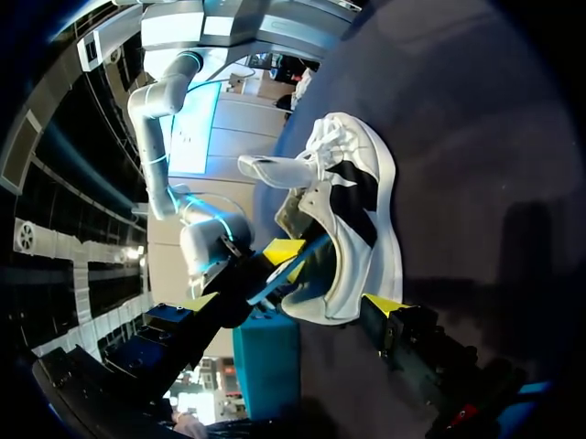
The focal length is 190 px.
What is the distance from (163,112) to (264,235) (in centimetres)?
61.4

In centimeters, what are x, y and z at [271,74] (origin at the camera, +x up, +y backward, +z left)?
(210.8, -211.9, 27.8)

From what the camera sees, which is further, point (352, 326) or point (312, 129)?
point (312, 129)

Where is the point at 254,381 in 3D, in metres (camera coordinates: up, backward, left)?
(-0.374, -0.339, 0.088)

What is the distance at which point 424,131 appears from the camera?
15.7 cm

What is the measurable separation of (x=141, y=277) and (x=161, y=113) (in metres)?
6.587

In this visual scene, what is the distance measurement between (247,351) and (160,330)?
0.393 m

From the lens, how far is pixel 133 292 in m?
4.454

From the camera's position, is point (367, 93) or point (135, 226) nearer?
point (367, 93)

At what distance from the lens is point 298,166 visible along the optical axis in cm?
19.1

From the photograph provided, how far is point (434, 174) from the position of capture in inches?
5.95

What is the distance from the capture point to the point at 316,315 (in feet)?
0.536

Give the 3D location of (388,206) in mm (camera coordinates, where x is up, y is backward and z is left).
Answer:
(20, -199, -110)

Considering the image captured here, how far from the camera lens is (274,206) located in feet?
2.277

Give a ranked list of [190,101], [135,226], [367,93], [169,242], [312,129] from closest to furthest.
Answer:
[367,93] → [312,129] → [190,101] → [169,242] → [135,226]

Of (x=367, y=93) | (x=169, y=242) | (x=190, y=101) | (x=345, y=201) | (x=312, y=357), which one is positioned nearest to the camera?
(x=345, y=201)

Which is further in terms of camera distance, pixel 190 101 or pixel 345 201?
pixel 190 101

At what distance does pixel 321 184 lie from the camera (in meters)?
0.192

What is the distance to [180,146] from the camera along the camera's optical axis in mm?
1696

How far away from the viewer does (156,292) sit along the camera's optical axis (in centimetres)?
187.1

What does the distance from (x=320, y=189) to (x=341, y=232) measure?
49mm

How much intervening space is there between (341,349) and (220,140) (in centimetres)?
261.5

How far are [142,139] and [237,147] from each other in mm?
2110
